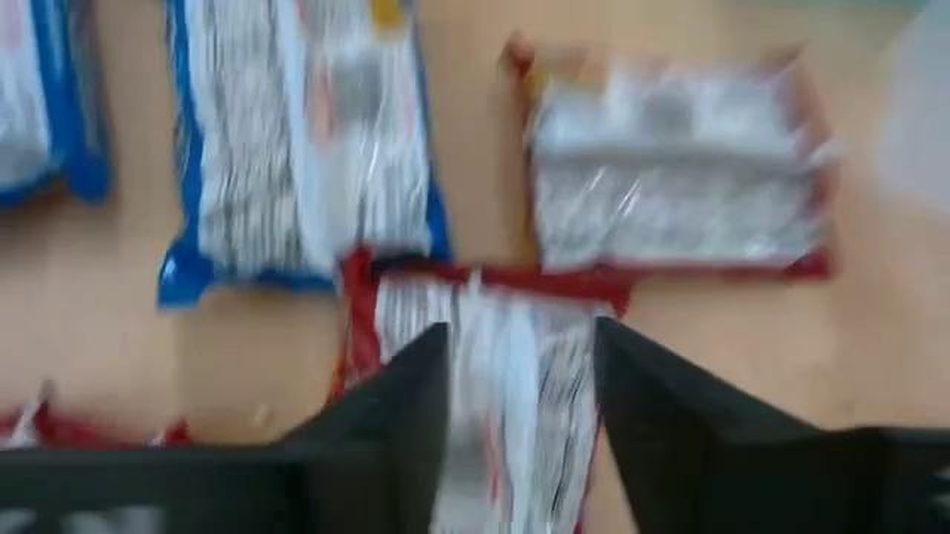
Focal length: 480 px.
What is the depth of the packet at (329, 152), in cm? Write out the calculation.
Real size ≈ 9.4 cm
Edge pixels: (177, 152), (428, 152)
Size in pixels = 428 - 177 = 251 px
Distance from the camera = focal length * real size / size in pixels = 480 * 9.4 / 251 = 18.0 cm
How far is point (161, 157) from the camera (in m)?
0.204
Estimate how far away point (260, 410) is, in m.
0.187
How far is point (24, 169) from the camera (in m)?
0.167
